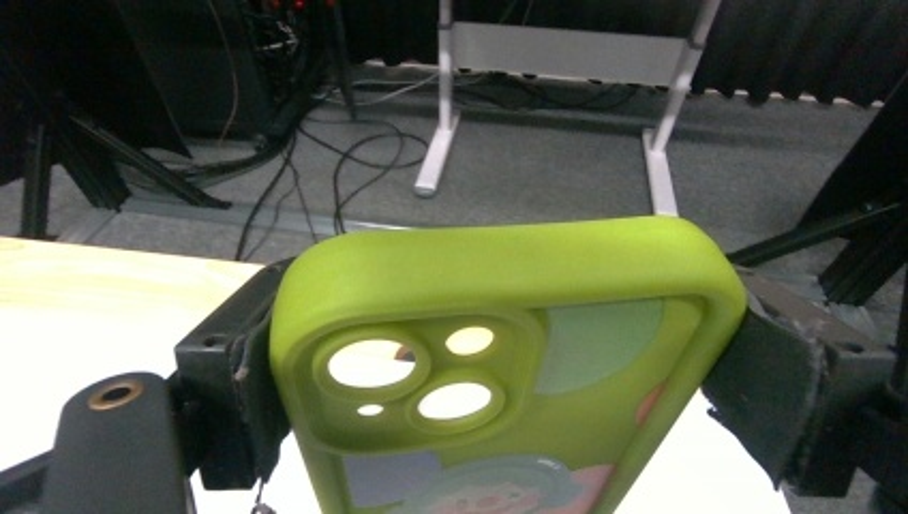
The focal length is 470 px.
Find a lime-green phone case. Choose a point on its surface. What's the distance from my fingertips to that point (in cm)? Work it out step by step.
Where the fingertips would meet: at (489, 282), depth ≈ 11.2 cm
Lime-green phone case: at (495, 352), depth ≈ 7.4 cm
Ahead = object depth - fingertip depth = 7.4 - 11.2 = -3.8 cm
Right of the fingertips ≈ -0.2 cm
Down from the fingertips ≈ 0.9 cm
Distance = sqrt(ahead^2 + right^2 + down^2) = sqrt((-3.8)^2 + (-0.2)^2 + 0.9^2) = 3.9 cm
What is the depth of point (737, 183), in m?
1.58
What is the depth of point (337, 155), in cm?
163.4
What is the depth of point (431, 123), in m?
1.77
